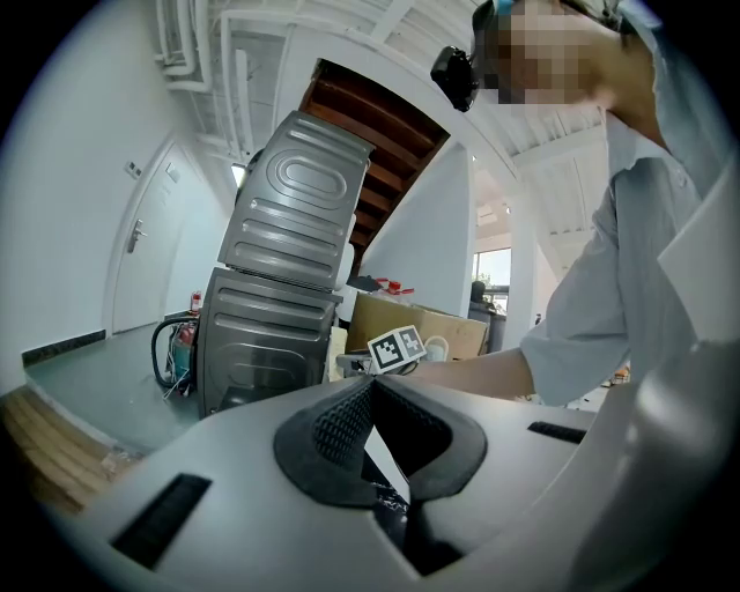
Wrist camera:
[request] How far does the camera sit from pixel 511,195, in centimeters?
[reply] 154.8 cm
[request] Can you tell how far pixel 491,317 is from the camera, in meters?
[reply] 1.508 m
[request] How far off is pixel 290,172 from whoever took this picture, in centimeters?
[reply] 61.5 cm
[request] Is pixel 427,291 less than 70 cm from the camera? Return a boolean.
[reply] False
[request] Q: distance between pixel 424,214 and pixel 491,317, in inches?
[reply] 47.9 in
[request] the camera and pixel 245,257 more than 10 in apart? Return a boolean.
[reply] True
